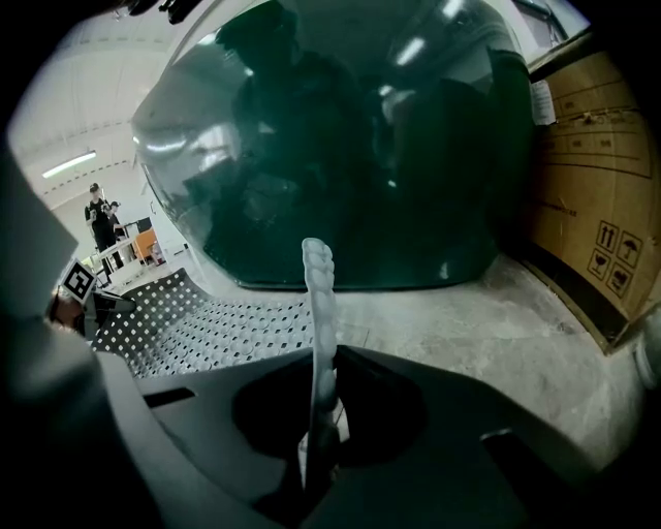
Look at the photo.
Depth estimate for the spot at column 455, row 262, please. In centimeters, please. Leave out the unit.
Answer: 23.5
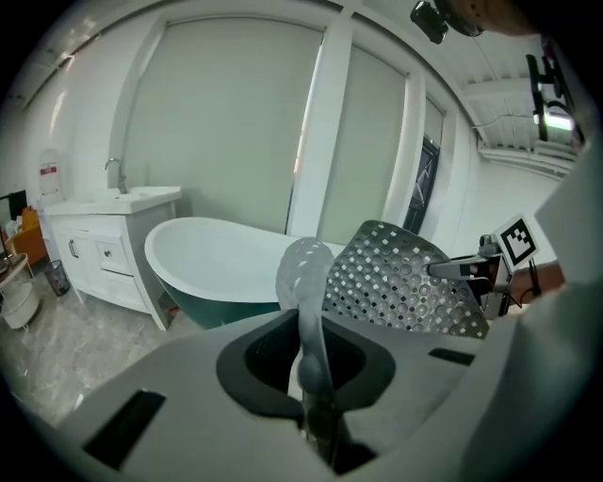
Depth estimate for the spot at column 320, row 226, please. In centimeters, please. Leave out the unit.
Answer: 130.2
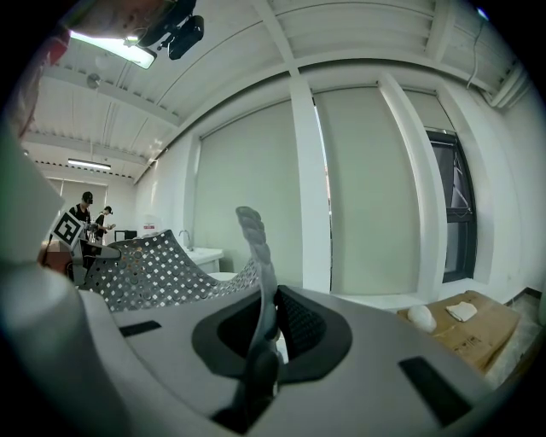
Depth estimate for the spot at column 339, row 271, please. In centimeters, please. Leave out the unit.
Answer: 97.7
